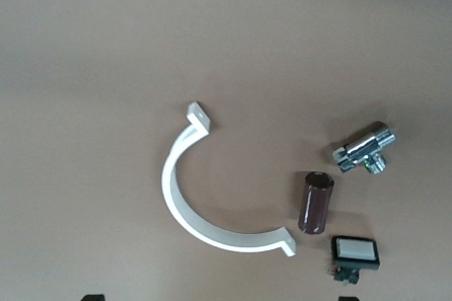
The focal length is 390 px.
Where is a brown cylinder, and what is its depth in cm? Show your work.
Pixel: (318, 182)
Edges: (311, 233), (321, 172)
Apparent size = sqrt((321 - 311)**2 + (233 - 172)**2) = 62 px
Physical size ~ 6.5 cm
Depth = focal length * physical size / apparent size = 390 * 6.5 / 62 = 40.9 cm
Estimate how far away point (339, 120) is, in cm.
37.3
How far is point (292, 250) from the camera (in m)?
0.43
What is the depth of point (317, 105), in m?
0.37
